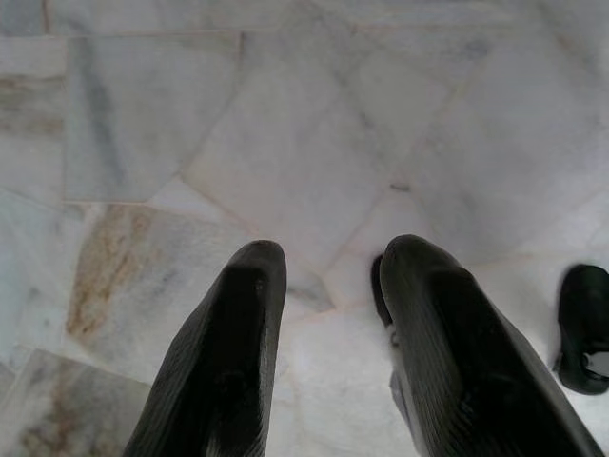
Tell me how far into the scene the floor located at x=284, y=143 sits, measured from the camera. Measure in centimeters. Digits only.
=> 67.7
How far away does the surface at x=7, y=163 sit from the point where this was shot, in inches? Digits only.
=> 31.3
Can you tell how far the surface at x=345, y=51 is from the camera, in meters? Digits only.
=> 0.662
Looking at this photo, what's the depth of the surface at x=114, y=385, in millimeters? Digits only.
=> 736
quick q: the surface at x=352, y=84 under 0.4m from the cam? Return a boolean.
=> False
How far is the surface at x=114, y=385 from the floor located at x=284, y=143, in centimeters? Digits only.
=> 55.9
